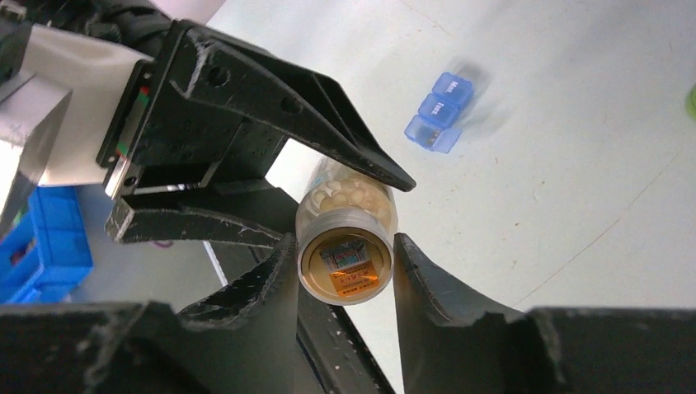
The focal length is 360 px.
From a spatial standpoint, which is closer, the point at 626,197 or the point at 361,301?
the point at 361,301

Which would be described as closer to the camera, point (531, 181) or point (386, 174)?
point (386, 174)

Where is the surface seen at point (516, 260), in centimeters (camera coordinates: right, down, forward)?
(16.9, 6.4, 35.2)

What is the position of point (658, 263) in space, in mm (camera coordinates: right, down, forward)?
(269, 58, 302)

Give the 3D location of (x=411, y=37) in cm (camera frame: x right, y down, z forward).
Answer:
(8.2, -20.6, 45.7)

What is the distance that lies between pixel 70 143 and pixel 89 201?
723 mm

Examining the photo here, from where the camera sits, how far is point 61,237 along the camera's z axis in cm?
64.5

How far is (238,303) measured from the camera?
7.6 cm

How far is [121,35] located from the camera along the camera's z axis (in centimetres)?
16.5

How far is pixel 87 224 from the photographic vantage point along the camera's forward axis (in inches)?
27.71

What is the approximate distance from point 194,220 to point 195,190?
1.9 cm

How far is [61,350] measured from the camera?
0.03 m

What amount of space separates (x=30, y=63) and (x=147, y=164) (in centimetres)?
4.9

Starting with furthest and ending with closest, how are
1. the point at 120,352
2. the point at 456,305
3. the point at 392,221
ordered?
the point at 392,221 → the point at 456,305 → the point at 120,352

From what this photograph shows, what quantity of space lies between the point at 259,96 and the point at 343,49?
1.316 feet

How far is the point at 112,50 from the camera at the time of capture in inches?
4.90

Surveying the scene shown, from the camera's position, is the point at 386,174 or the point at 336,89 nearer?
the point at 386,174

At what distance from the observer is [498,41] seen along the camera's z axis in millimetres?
404

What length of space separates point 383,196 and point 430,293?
0.09 metres

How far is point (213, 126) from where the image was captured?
161 millimetres

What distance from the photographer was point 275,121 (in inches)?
5.86

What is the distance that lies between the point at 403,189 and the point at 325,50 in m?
0.40

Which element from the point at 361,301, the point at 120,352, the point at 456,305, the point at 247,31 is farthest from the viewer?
the point at 247,31
